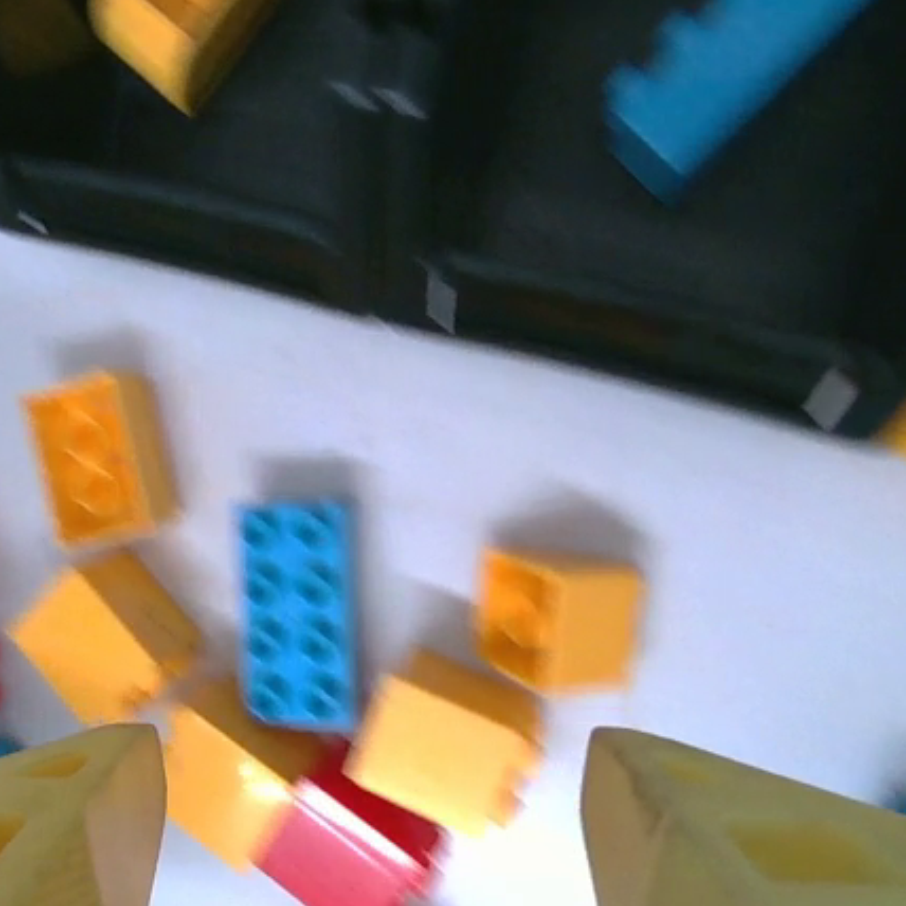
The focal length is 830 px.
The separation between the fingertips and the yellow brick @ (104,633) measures 16.2 cm.
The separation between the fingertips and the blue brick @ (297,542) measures 13.9 cm.
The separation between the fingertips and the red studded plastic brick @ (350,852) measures 14.6 cm.
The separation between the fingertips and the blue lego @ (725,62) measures 17.5 cm.
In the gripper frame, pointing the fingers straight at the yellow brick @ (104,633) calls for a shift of 7.7 cm to the left and 7.6 cm down.
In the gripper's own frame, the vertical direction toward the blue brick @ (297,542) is down.
